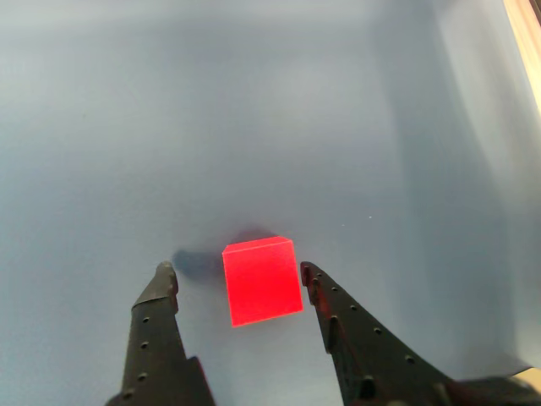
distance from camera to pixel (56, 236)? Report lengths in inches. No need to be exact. 5 in
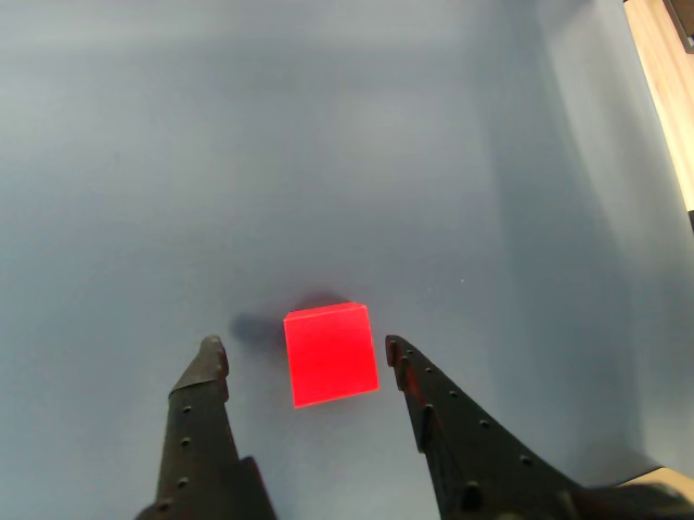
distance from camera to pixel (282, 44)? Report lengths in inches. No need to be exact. 7 in
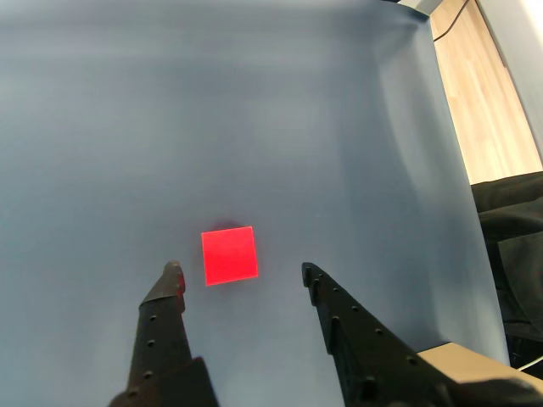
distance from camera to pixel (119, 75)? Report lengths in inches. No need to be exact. 8 in
